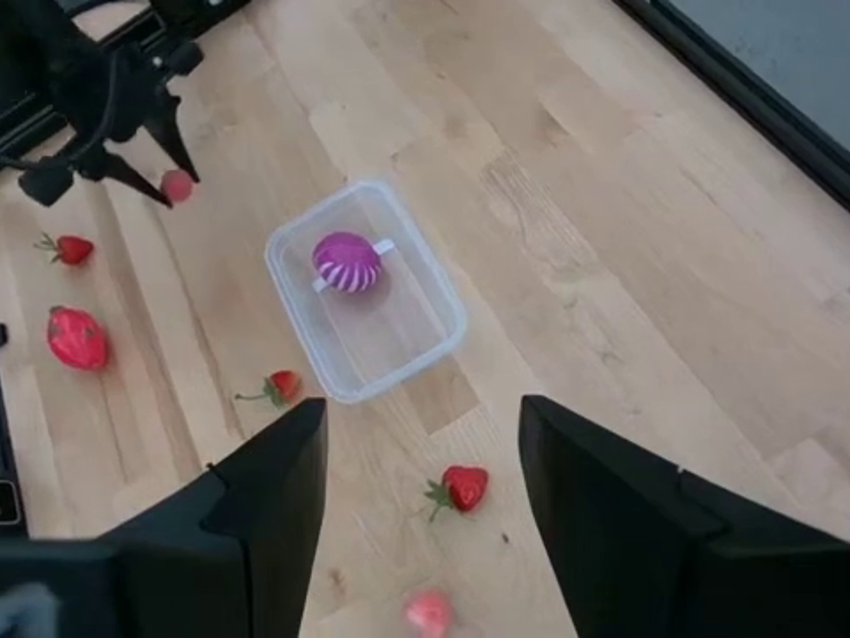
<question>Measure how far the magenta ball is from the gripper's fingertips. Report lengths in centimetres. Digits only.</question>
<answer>36.8</answer>
